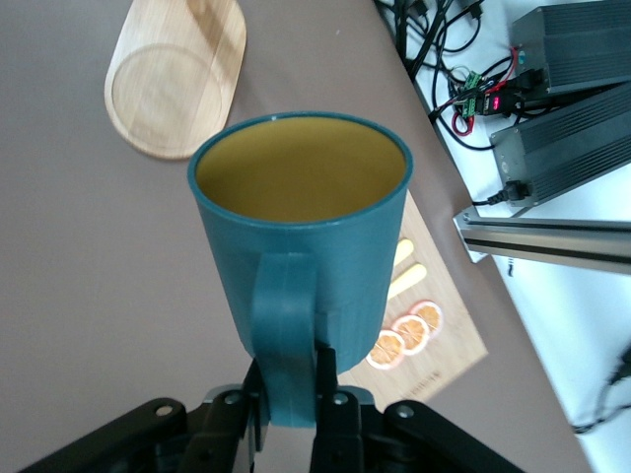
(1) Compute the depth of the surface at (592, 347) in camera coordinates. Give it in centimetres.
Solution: About 67.4 cm.
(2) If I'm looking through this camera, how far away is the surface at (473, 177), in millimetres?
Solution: Roughly 583 mm from the viewpoint.
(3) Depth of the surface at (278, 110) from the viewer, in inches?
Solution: Maybe 19.2 in.
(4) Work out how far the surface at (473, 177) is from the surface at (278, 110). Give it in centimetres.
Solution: About 31.2 cm, straight-line.
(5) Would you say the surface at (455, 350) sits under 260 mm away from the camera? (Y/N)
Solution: N.
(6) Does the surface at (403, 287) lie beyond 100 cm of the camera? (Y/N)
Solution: N.
